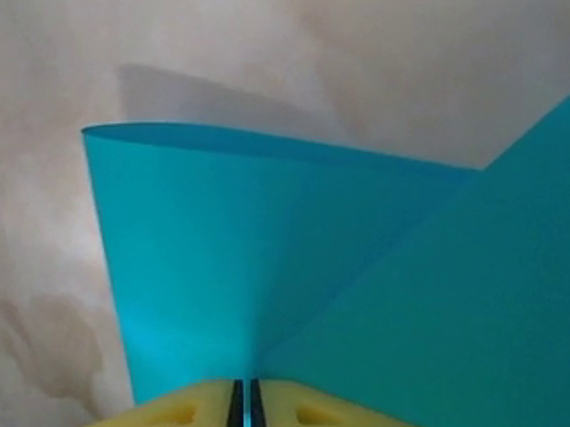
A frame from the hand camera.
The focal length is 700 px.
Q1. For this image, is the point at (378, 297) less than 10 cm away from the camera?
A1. yes

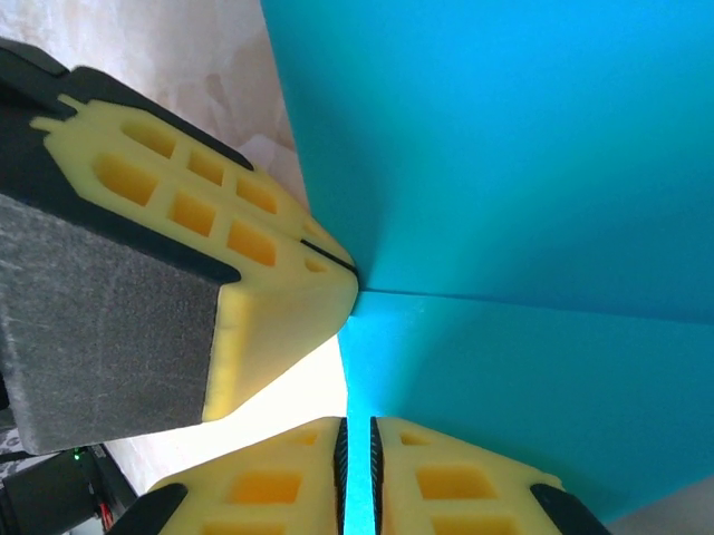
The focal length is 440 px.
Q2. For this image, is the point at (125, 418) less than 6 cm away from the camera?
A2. no

